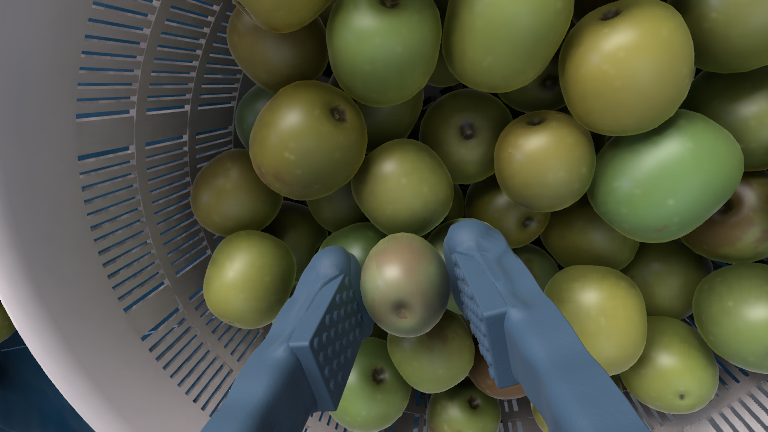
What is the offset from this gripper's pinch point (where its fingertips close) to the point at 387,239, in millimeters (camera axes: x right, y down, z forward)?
(-6, -12, -10)

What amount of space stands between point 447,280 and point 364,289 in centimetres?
2.3

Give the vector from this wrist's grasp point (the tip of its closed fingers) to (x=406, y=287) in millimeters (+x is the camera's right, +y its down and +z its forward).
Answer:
(-2, 0, -22)

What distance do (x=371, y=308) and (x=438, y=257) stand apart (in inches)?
0.91

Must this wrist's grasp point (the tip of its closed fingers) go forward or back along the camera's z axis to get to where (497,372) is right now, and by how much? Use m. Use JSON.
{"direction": "back", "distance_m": 0.036}

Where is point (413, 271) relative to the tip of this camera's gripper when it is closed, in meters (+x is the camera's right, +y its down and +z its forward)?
(0.000, -0.004, -0.021)

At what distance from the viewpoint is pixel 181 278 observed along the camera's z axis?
0.517 feet

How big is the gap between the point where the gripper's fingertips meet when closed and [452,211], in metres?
0.040

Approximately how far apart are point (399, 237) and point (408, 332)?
0.026m

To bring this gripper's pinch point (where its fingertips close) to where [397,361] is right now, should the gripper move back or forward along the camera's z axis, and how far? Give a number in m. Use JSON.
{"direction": "forward", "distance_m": 0.020}

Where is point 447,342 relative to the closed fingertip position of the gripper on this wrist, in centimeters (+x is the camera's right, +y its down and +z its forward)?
(1.4, 2.4, 1.5)

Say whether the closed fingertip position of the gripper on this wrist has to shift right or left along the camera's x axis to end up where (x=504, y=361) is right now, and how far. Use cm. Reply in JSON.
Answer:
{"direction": "right", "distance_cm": 1.9}

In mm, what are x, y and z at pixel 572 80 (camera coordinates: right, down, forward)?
(49, -35, 116)

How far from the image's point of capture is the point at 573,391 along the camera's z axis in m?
0.071

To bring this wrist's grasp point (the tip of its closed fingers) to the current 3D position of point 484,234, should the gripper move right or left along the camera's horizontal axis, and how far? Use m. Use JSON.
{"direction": "right", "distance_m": 0.019}

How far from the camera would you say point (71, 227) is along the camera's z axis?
0.399 ft

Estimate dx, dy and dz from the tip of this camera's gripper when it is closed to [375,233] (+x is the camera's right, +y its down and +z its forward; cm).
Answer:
(-1.0, -1.2, 1.4)

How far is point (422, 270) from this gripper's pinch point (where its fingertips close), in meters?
0.020

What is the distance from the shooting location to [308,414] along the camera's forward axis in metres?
0.103

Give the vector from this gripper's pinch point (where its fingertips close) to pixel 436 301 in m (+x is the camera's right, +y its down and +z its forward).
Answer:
(0.006, 0.004, -0.018)
